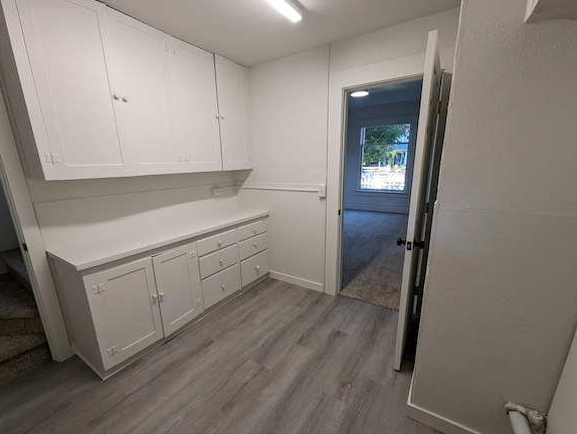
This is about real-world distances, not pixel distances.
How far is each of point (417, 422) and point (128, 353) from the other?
1.92m

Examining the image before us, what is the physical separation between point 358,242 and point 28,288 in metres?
4.22

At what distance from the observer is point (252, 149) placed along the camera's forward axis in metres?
3.03

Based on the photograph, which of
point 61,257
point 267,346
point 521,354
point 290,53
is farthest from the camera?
point 290,53

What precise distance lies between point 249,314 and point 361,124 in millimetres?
5864

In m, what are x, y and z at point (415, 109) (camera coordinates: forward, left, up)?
(5.90, -2.88, 2.44)

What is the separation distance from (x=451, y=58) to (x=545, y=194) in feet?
4.76

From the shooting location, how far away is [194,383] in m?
1.65

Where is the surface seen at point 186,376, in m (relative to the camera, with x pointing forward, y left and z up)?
(1.70, 0.71, -1.11)

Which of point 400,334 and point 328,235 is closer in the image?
point 400,334

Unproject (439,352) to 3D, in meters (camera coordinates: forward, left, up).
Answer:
(1.29, -0.77, -0.70)

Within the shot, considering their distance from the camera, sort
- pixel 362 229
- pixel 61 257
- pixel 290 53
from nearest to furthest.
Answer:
pixel 61 257 → pixel 290 53 → pixel 362 229

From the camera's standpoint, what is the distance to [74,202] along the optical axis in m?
1.87

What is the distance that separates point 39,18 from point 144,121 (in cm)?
71

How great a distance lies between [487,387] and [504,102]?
128 cm

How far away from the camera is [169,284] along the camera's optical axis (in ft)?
6.47

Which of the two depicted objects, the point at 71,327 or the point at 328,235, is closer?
the point at 71,327

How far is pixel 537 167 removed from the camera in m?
0.99

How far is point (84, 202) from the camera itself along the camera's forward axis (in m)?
1.92

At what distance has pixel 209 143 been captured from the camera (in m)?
2.51

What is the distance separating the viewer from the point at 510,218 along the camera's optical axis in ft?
3.46

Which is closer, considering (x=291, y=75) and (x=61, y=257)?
(x=61, y=257)

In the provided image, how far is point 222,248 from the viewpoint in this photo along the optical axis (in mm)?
2427
